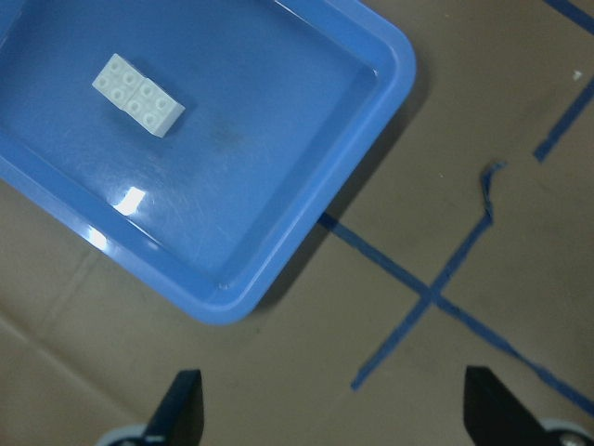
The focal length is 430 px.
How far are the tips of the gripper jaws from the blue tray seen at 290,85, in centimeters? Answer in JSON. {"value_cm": 25.4}
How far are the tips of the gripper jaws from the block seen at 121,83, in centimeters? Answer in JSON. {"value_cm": 29.2}
